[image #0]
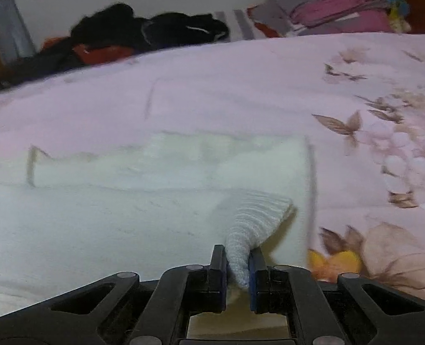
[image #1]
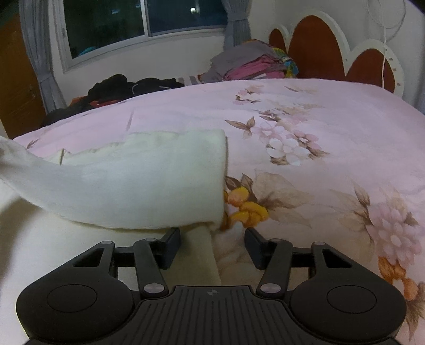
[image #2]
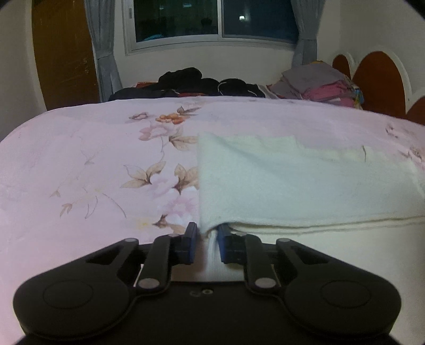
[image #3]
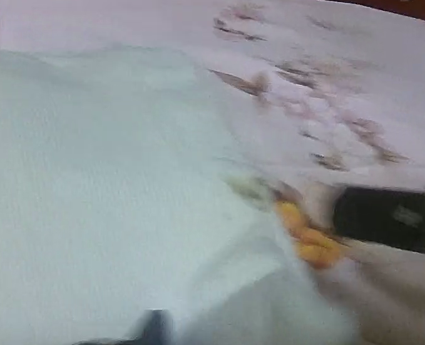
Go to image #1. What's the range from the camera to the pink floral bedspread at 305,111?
33.0 cm
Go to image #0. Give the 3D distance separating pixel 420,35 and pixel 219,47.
36.5 cm
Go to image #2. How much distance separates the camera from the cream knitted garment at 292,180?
20.4 cm
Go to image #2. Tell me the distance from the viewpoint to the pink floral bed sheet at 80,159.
25.0 cm
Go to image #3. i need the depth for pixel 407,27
66.9 cm
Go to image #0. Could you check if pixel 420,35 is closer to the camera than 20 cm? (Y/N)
N
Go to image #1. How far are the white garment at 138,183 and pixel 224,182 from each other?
9.3 cm
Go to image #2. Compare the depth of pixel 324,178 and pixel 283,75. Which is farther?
pixel 283,75
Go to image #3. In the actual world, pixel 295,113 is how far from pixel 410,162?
9.8 cm
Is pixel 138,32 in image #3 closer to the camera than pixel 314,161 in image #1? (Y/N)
N
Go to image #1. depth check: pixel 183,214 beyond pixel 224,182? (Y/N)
N
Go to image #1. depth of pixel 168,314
4.6 cm
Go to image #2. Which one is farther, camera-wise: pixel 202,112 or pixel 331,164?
pixel 202,112
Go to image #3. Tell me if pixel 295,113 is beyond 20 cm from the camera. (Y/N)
Y
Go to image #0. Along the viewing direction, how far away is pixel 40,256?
20.4 cm
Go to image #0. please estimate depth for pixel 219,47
43.2 cm
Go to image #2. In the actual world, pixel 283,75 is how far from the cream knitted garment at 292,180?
165.8 cm
